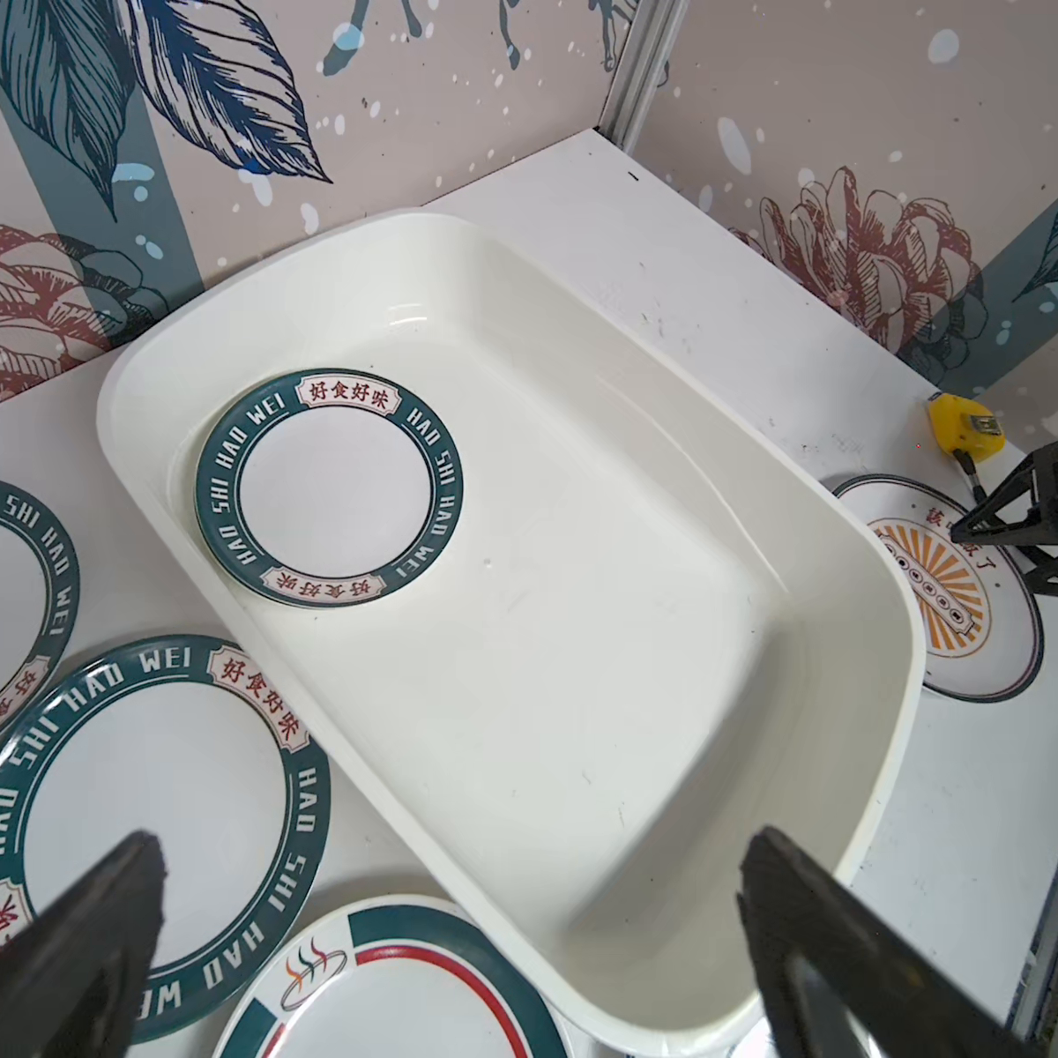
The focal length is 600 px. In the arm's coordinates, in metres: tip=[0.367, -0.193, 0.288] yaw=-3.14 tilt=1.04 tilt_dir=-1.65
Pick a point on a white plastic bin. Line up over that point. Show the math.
White plastic bin: pixel (597, 697)
Going straight down, the gripper lands at: (381, 900)
Error right in the picture ≈ 0.135 m
Error up in the picture ≈ 0.107 m
Picture right, in the arm's axes = (cos(yaw), sin(yaw)) = (cos(-3.14), sin(-3.14)) = (-1.000, -0.002)
Picture up, in the arm's axes = (-sin(yaw), cos(yaw)) = (0.002, -1.000)
Move = error right · picture right + error up · picture up = 0.135 · (-1.000, -0.002) + 0.107 · (0.002, -1.000) = (-0.135, -0.107) m
Goal = tip + move = (0.367, -0.193) + (-0.135, -0.107) = (0.232, -0.300) m
Distance to move = √((-0.135)² + (-0.107)²) = 0.172 m
Lined up already (within 0.02 m)? 0.172 ≥ 0.02, so no
